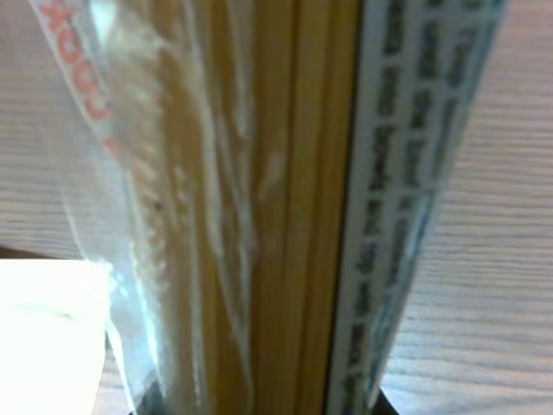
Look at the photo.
From the camera, the spot at pixel (526, 158) is more distant than the spot at pixel (21, 42) by 0.032 m.
Measured in 3D, the distance from the spot at pixel (472, 201) to the spot at pixel (526, 356) is 0.087 m.
The spot at pixel (549, 191) has a depth from the camera of 0.174 m.
The distance from the camera to the spot at pixel (472, 201) comes out to 0.172 m.
The distance from the camera to the spot at pixel (451, 169) is 0.167 m.
In this image, the depth of the spot at pixel (526, 356) is roughly 0.198 m.
The range from the camera to the spot at pixel (72, 241) is 0.160 m.
